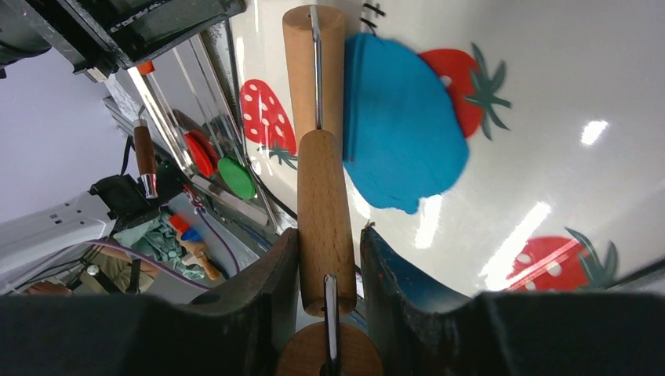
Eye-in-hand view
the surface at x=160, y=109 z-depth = 49.1 centimetres.
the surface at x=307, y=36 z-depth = 16.0 centimetres.
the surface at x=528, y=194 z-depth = 16.2 centimetres.
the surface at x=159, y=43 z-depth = 21.3 centimetres.
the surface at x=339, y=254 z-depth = 13.0 centimetres.
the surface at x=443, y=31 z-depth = 14.5 centimetres.
